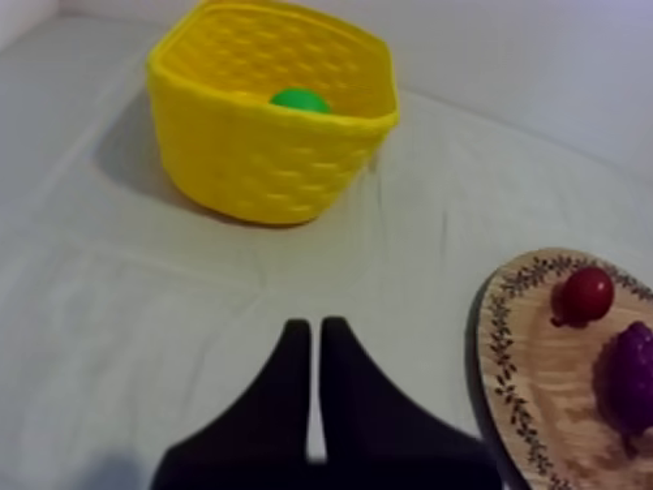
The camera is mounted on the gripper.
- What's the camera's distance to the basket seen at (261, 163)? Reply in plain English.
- The distance between the lens and the basket seen at (261, 163) is 35.4 cm.
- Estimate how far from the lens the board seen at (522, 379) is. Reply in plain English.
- The depth of the board seen at (522, 379) is 36.0 cm.
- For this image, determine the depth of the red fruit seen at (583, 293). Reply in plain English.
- The depth of the red fruit seen at (583, 293) is 41.0 cm.
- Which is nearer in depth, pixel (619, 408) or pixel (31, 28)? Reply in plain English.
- Of pixel (31, 28) and pixel (619, 408), the one nearer the lens is pixel (619, 408).
